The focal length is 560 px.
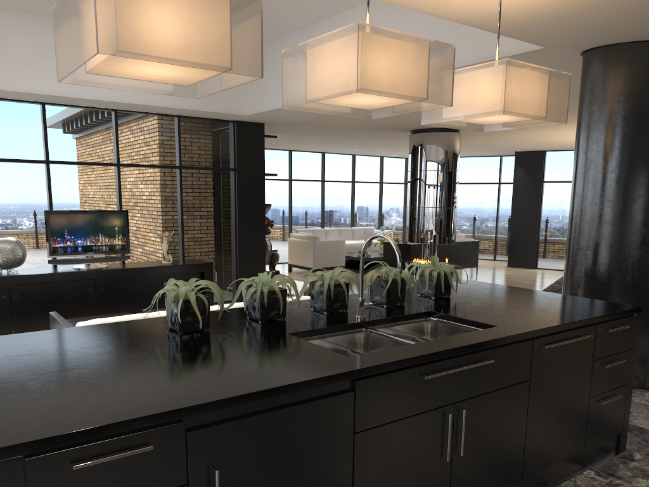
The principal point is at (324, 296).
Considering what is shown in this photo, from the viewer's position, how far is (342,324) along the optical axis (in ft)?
8.43

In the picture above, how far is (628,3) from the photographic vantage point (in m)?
3.15

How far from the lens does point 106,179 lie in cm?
741

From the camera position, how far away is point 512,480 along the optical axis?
258cm

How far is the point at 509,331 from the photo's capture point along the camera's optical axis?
97.6 inches

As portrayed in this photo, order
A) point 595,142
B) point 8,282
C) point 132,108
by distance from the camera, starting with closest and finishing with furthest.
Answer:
point 595,142 < point 8,282 < point 132,108

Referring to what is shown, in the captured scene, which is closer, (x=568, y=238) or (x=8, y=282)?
(x=568, y=238)

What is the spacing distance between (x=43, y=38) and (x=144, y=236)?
2652 millimetres

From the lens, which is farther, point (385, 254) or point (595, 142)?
point (385, 254)

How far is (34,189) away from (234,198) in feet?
8.92

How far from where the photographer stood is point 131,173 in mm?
7583

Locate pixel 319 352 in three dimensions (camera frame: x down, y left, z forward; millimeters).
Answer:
(210, 18, 2105)

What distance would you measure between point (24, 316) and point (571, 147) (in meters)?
10.9

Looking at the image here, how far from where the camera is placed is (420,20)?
5.04m

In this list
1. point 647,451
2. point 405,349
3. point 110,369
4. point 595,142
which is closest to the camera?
point 110,369

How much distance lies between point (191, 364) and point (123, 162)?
6326mm

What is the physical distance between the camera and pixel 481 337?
2360mm

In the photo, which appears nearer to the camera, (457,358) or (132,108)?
(457,358)

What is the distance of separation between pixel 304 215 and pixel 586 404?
1164cm

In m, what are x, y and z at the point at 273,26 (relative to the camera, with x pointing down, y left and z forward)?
(-3.19, 0.60, 6.60)

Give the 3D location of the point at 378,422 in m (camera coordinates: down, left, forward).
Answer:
(0.45, -0.19, 2.01)

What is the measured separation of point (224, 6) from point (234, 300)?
1245 millimetres

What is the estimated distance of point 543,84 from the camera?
2.81m
